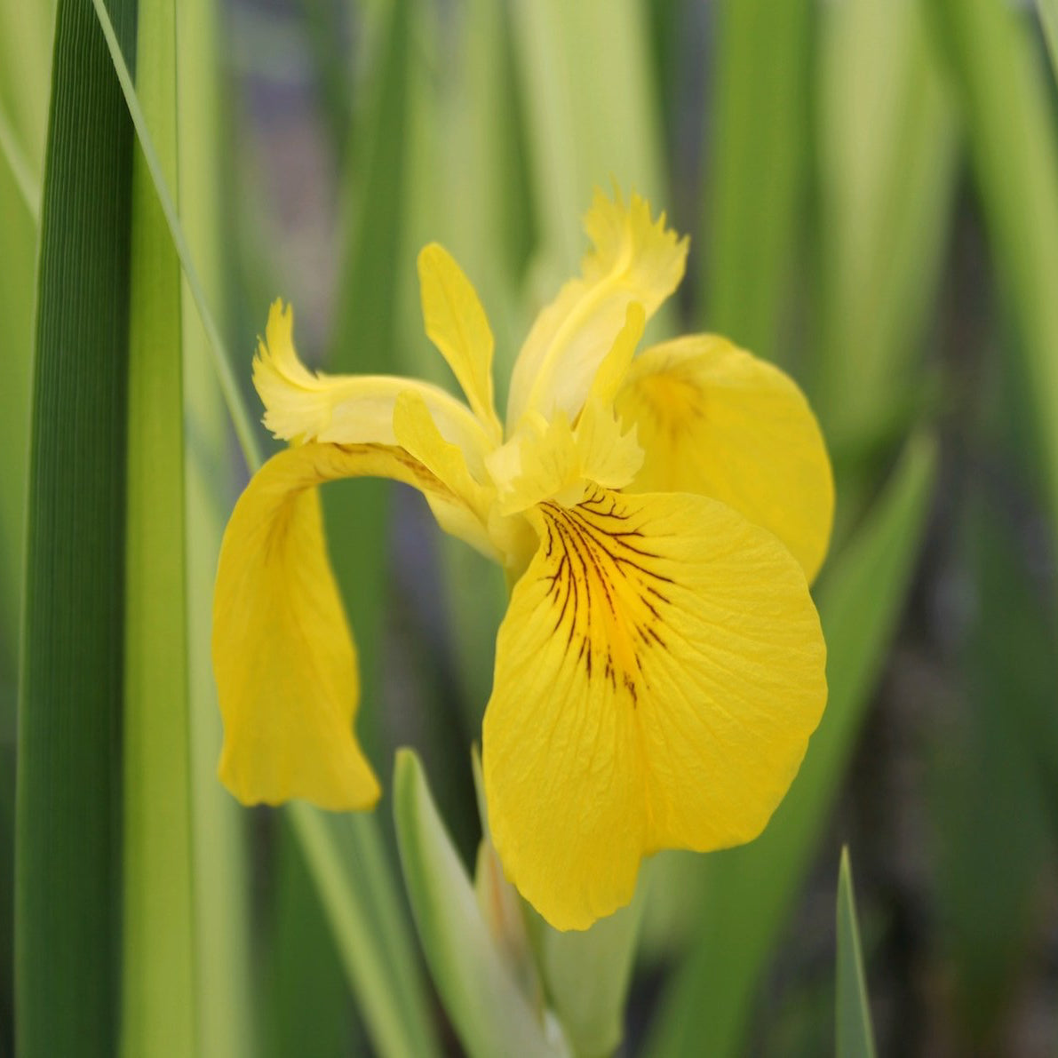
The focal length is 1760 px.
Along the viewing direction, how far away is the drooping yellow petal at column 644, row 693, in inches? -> 7.3 in.
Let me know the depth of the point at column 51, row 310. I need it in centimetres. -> 20.2 cm.
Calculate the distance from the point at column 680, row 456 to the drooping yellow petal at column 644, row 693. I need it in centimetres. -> 5.4 cm.
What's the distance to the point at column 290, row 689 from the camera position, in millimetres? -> 208 mm.
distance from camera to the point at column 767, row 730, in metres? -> 0.181 m.
